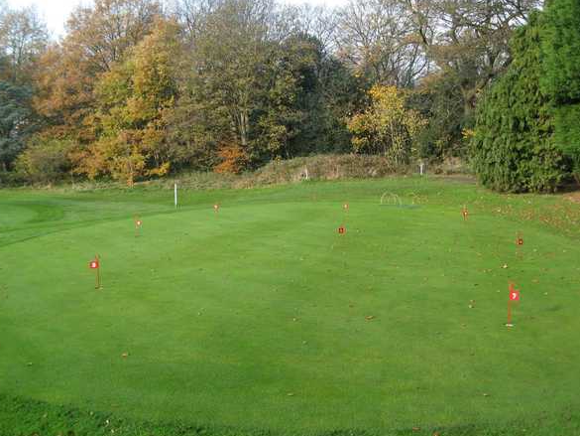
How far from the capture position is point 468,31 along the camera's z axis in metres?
30.5

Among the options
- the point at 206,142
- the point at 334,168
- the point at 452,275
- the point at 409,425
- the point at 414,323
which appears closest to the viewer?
the point at 409,425

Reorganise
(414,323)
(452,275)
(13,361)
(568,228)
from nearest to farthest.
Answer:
(13,361) < (414,323) < (452,275) < (568,228)

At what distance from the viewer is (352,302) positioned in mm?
7338

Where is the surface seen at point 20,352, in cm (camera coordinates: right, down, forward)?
(-255, 126, 571)

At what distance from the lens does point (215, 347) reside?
579 centimetres

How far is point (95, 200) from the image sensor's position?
28687 mm

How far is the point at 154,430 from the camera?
14.1ft

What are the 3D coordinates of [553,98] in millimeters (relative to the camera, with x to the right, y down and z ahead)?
(8009, -3613, 18528)

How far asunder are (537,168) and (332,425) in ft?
57.5

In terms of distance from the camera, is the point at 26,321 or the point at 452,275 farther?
the point at 452,275

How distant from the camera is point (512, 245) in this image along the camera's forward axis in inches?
439

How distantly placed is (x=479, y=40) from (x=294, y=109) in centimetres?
1173

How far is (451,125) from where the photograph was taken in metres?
32.7

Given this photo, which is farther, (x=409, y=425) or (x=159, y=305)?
(x=159, y=305)

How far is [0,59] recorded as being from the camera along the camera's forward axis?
4059 cm

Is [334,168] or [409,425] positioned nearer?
[409,425]

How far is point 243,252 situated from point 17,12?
1633 inches

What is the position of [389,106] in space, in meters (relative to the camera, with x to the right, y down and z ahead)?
(5.17, -5.79, 31.75)

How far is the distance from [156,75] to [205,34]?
15.2 ft

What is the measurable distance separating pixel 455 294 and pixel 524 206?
1106cm

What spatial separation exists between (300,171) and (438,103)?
9254mm

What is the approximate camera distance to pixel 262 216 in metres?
15.0
